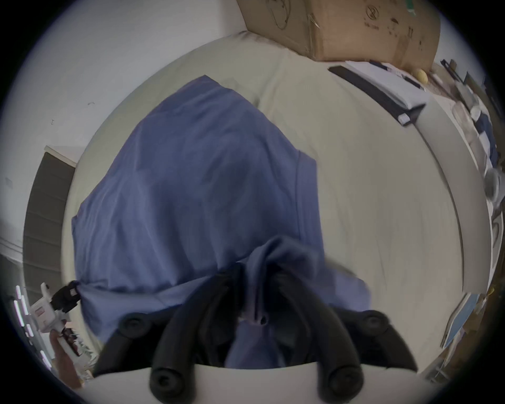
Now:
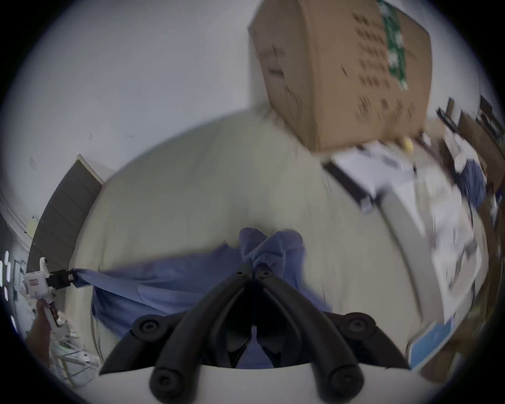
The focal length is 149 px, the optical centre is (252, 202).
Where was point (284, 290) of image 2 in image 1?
on the gripper
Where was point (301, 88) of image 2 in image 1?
out of view
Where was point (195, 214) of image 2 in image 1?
[152, 150]
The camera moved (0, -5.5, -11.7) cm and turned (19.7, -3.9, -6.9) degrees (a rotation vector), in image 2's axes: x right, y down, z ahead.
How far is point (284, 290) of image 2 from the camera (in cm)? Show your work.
Match in image 1: it moves with the camera, so can't triangulate
Estimated depth: about 7.0 cm
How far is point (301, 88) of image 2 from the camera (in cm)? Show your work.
Match in image 1: out of view, so can't triangulate
Estimated depth: about 29.2 cm
